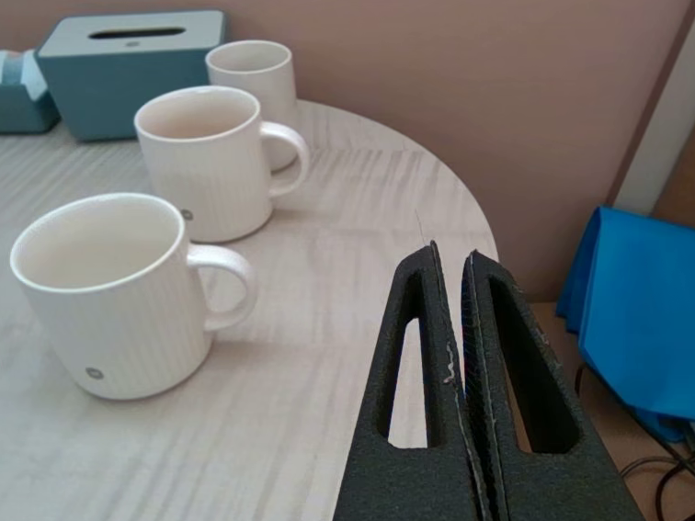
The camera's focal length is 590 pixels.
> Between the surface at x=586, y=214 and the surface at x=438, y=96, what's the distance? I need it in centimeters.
about 28.8 cm
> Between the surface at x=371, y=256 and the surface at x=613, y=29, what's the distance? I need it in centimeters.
about 42.7 cm
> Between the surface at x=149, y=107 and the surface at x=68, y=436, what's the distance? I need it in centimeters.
about 26.0 cm
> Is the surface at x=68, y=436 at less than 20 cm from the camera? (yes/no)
no
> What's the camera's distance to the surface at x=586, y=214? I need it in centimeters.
about 83.0 cm
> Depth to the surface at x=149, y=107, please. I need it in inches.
about 19.4 in
